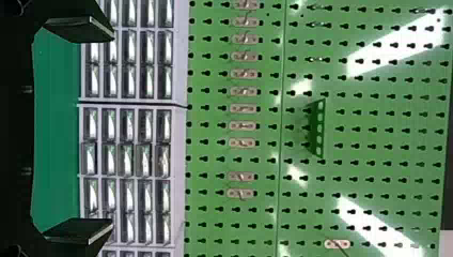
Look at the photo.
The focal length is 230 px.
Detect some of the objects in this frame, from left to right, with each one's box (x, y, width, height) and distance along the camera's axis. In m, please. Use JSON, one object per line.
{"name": "green pegboard", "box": [185, 0, 268, 257], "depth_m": 0.646}
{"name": "beige metal hook plate", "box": [226, 188, 28, 11], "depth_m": 0.680}
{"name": "beige metal hook plate", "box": [229, 171, 26, 11], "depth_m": 0.679}
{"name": "beige metal hook plate", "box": [229, 138, 27, 11], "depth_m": 0.676}
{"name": "beige metal hook plate", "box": [230, 104, 27, 10], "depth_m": 0.672}
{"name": "beige metal hook plate", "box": [230, 121, 26, 10], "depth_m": 0.673}
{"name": "beige metal hook plate", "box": [231, 51, 28, 11], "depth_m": 0.667}
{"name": "beige metal hook plate", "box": [231, 87, 26, 9], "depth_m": 0.671}
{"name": "beige metal hook plate", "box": [231, 69, 28, 10], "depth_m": 0.669}
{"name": "beige metal hook plate", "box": [233, 17, 27, 11], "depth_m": 0.663}
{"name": "beige metal hook plate", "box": [233, 33, 26, 12], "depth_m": 0.664}
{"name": "beige metal hook plate", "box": [324, 240, 26, 10], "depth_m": 0.688}

